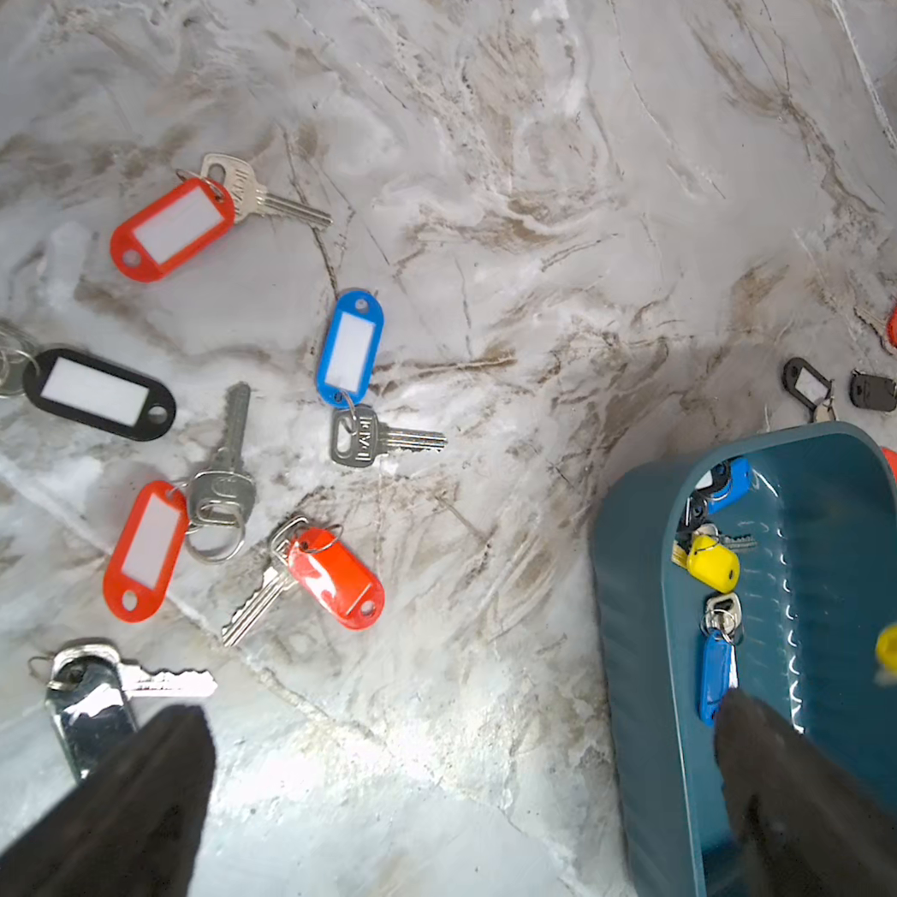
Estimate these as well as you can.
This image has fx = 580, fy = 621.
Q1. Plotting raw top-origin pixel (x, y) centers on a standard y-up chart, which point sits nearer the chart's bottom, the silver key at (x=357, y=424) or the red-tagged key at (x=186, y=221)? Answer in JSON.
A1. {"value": "the red-tagged key"}

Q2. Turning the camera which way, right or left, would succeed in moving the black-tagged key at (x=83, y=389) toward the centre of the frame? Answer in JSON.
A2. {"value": "left"}

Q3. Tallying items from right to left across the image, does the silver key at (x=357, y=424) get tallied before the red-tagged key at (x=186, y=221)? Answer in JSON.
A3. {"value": "yes"}

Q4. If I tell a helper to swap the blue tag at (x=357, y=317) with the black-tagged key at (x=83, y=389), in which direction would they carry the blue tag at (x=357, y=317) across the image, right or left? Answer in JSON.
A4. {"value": "left"}

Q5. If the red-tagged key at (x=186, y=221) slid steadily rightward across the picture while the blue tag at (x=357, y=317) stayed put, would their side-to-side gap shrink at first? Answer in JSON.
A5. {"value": "yes"}

